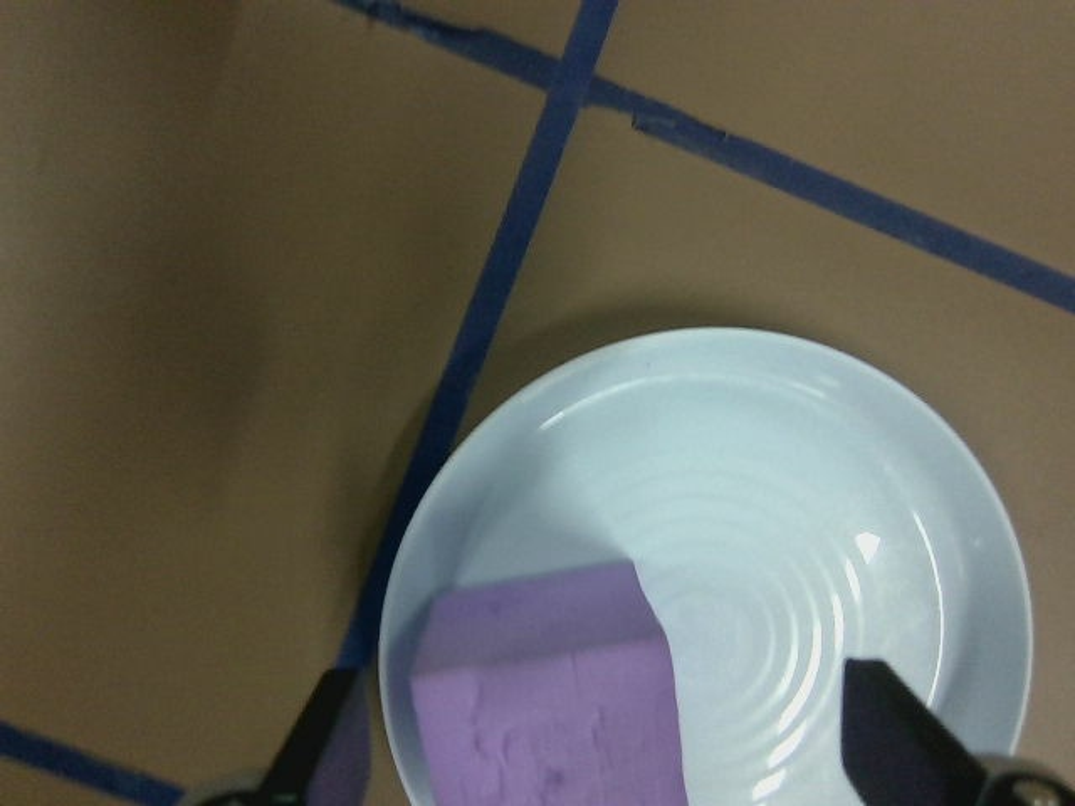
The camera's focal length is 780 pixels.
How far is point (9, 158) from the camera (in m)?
0.227
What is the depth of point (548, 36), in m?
0.231
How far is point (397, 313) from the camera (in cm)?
23.5
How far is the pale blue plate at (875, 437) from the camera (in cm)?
23.6
